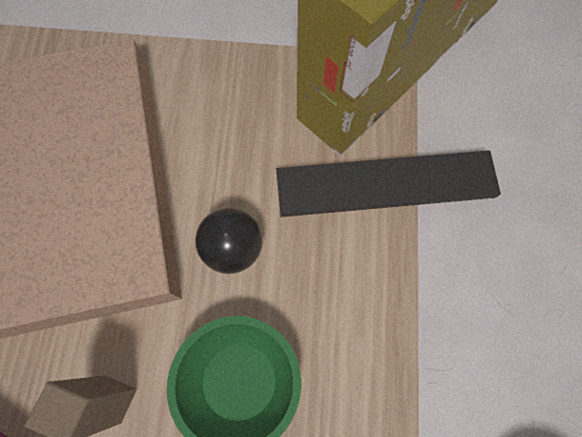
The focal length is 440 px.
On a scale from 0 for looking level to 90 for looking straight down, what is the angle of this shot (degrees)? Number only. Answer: 73
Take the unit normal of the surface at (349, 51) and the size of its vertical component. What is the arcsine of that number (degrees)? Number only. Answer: 0
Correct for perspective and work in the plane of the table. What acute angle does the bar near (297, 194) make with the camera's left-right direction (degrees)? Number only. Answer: 5
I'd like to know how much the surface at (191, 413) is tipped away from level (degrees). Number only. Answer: 65
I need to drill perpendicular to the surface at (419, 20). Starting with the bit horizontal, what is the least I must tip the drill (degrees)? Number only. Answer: 0
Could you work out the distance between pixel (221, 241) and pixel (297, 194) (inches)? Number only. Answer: 2.6
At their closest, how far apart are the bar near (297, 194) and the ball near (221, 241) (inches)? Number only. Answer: 0.7
